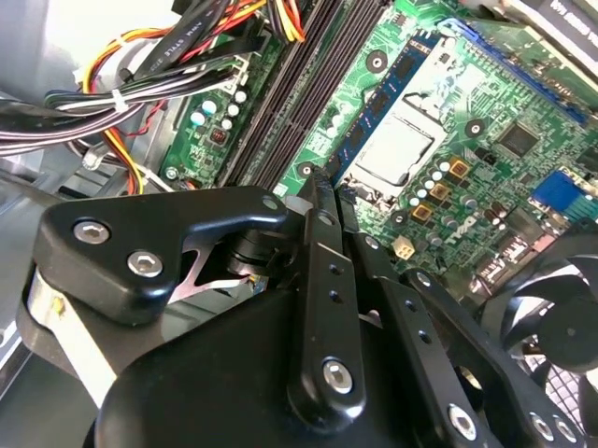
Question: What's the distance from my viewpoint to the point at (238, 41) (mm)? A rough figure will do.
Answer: Around 155 millimeters.

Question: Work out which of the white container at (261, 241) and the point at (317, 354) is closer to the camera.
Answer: The camera can't see the white container from here.

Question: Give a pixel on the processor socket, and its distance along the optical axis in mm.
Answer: (391, 154), 225 millimeters

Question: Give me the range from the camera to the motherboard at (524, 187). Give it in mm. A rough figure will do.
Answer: It's roughly 247 millimeters from the lens.

